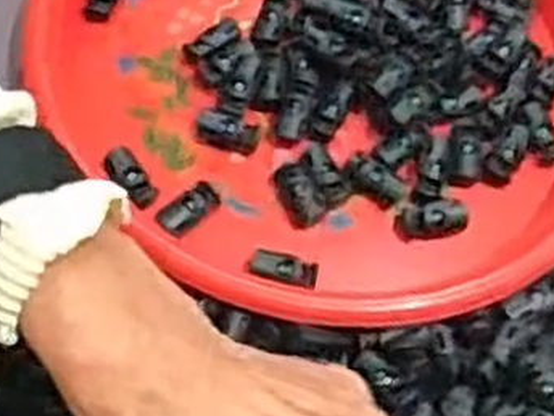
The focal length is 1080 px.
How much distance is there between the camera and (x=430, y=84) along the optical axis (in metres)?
0.473

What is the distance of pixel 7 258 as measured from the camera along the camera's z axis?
29.7 cm

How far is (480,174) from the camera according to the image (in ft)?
1.534

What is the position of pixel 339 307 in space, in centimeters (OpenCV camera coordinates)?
(2.3, 3.7, 41.2)

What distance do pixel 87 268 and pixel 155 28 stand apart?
20.5cm

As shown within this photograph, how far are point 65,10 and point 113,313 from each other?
21.8 cm

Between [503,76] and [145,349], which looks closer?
[145,349]

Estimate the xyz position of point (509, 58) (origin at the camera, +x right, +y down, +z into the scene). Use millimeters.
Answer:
(103, -66, 488)

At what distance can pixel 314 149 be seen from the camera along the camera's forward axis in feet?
1.511

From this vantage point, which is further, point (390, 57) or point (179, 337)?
point (390, 57)

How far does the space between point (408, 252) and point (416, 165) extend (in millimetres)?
39

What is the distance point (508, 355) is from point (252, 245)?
0.358 feet

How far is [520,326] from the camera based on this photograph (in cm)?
41.0

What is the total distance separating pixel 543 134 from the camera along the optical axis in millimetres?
481

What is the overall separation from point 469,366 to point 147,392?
0.149 m

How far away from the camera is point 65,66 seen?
47.6 centimetres

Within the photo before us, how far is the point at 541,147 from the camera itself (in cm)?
47.9

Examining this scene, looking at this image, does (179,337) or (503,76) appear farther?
(503,76)

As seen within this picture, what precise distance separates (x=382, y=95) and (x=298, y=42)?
44 mm

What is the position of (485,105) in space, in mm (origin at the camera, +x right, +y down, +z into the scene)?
(90, -45, 477)

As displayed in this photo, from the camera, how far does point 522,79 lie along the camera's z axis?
0.485m
